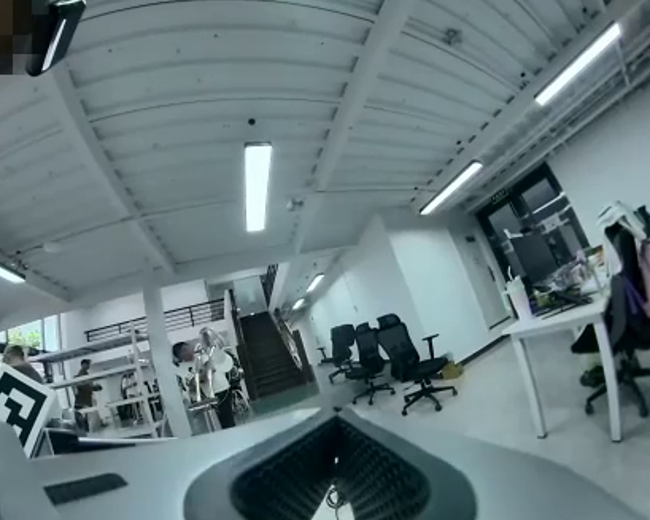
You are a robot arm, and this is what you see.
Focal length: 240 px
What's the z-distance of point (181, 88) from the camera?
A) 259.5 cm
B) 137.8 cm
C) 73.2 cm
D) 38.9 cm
B)
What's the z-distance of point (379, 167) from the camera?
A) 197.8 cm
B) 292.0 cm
B)
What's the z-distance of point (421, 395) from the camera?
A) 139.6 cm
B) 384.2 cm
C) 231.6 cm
C)
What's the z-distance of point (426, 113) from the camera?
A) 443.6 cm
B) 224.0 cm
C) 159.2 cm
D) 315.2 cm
B)
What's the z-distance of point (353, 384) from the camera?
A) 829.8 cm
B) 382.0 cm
B)
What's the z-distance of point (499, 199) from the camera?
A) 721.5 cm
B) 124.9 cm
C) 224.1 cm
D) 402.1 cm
D)
